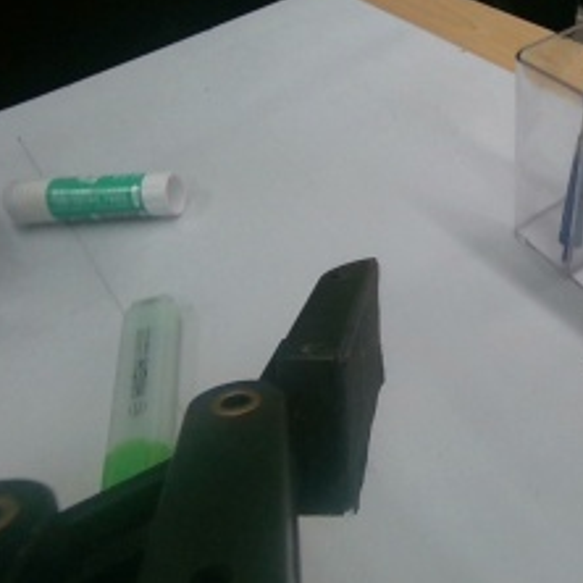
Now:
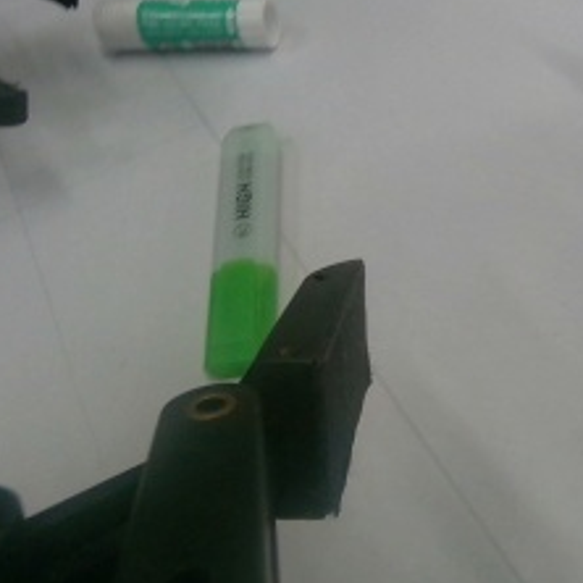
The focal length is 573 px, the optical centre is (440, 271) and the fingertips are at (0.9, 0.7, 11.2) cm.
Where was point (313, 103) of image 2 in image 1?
[214, 268]
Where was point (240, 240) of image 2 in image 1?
[134, 419]
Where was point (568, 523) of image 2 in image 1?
out of view
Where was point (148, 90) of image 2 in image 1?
[56, 262]
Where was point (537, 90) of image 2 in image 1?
[417, 245]
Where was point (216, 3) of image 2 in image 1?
[122, 180]
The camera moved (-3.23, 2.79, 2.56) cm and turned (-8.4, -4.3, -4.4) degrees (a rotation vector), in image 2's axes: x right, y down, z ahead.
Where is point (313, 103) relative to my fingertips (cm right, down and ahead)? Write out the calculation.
Match in image 1: (214, 268)
Lens distortion: small
Without the rotation = (214, 268) rotated by (8.4, 4.3, 4.4) degrees = (264, 169)
Parallax in y = 169 - 103 = 66 px
Pixels from centre = 169 - 271 = -102 px
Depth = (focal length · move down - pixels from centre · move ahead) / parallax = (573 · 2.79 - (-102) · 2.56) / 66 = (1598.67 - (-261.12)) / 66 = 1859.79 / 66 = 28.2 cm
Right of the camera = (x - centre x) · depth / focal length = (313 - 440) · 28.2 / 573 = -6.3 cm
Down from the camera = (y - centre y) · depth / focal length = (103 - 271) · 28.2 / 573 = -8.3 cm
From the fingertips = (right, down, depth) - fingertips = (-6.3, -8.3, 28.2) - (0.9, 0.7, 11.2) = (-7.2, -9.0, 17.0) cm
Between the fingers? no
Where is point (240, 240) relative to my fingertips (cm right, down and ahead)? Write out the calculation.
Match in image 1: (134, 419)
Lens distortion: small
Without the rotation = (134, 419) rotated by (8.4, 4.3, 4.4) degrees = (187, 308)
Parallax in y = 308 - 240 = 68 px
Pixels from centre = 308 - 271 = 37 px
Depth = (focal length · move down - pixels from centre · move ahead) / parallax = (573 · 2.79 - 37 · 2.56) / 68 = (1598.67 - 94.72) / 68 = 1503.95 / 68 = 22.1 cm
Right of the camera = (x - centre x) · depth / focal length = (240 - 440) · 22.1 / 573 = -7.7 cm
Down from the camera = (y - centre y) · depth / focal length = (240 - 271) · 22.1 / 573 = -1.2 cm
From the fingertips = (right, down, depth) - fingertips = (-7.7, -1.2, 22.1) - (0.9, 0.7, 11.2) = (-8.6, -1.9, 10.9) cm
Between the fingers? no
